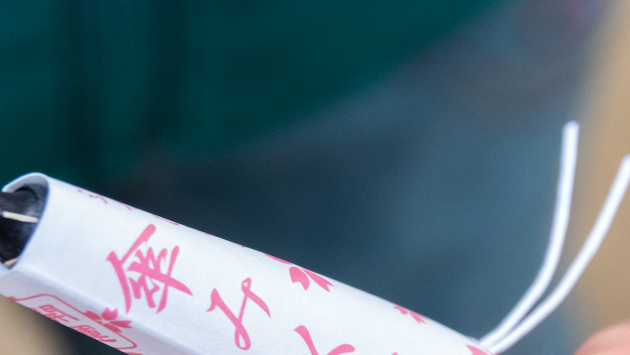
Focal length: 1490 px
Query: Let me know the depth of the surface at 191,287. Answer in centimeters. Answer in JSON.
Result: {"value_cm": 14.7}
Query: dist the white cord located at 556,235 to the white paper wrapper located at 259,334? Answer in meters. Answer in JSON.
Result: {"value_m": 0.046}
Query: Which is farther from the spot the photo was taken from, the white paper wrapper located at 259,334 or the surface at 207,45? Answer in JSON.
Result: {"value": "surface at 207,45"}
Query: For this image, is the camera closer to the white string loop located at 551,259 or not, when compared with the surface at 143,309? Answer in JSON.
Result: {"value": false}
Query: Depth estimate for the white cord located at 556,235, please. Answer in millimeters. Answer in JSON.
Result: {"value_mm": 179}
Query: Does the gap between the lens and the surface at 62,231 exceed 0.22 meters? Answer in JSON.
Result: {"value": false}
